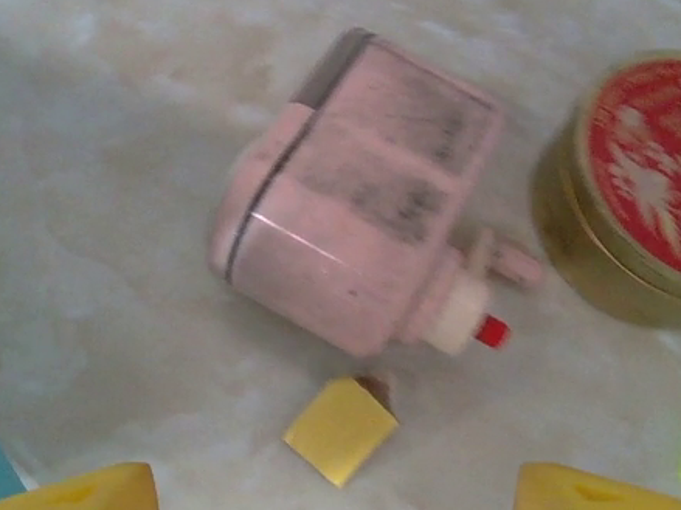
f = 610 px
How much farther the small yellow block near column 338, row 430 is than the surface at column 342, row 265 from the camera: 26 mm.
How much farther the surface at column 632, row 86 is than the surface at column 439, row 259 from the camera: 50 mm.
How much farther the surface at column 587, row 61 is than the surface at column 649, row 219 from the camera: 76 mm.
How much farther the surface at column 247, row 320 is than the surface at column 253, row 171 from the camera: 40 mm.
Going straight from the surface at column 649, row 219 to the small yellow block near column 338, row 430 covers 121 mm.
